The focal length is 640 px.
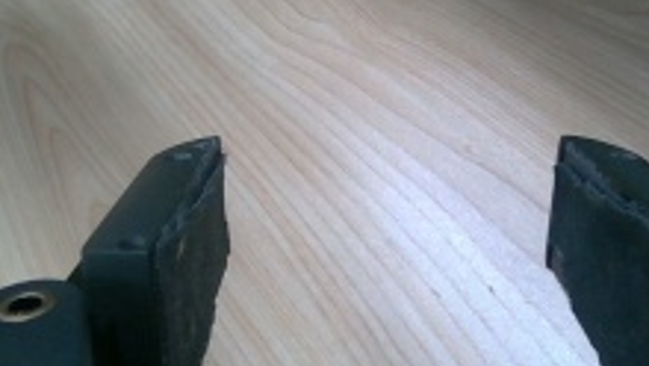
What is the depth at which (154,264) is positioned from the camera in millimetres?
68

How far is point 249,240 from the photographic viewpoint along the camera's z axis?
9.60 inches

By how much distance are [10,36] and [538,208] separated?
1.014 ft

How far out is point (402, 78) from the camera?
0.869 feet

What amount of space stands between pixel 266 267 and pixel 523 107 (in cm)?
11.3

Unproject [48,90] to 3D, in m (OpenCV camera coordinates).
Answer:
(-0.141, -0.048, 0.330)

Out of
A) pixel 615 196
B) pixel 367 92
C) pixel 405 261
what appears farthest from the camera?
pixel 367 92

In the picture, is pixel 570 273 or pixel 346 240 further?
pixel 346 240

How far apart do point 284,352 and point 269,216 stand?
0.054 m

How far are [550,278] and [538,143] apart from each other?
52 mm

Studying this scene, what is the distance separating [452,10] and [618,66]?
0.246 feet

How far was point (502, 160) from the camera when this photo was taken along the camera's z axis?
230mm

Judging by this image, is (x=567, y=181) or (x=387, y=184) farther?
(x=387, y=184)

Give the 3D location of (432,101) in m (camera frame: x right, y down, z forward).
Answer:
(0.043, -0.033, 0.254)

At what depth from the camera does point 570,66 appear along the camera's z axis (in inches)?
9.60

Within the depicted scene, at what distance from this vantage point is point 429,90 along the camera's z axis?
0.258 metres

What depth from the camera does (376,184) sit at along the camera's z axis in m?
0.241

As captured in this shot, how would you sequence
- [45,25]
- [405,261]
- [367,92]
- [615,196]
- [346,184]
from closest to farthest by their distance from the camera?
[615,196], [405,261], [346,184], [367,92], [45,25]

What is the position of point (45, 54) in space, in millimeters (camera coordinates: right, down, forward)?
(-151, -70, 348)

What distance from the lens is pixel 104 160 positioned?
0.290 meters

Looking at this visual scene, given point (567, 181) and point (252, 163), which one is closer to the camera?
point (567, 181)

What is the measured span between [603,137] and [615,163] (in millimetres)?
147

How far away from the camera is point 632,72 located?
0.234 m
